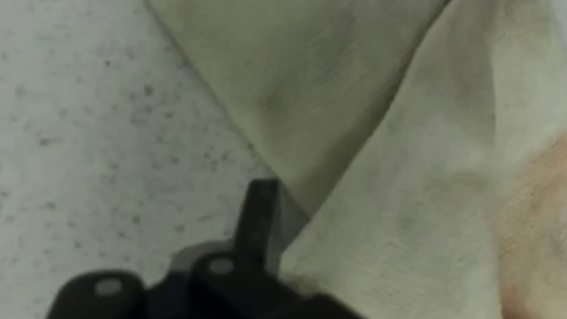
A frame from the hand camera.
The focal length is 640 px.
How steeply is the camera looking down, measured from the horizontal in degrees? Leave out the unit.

63

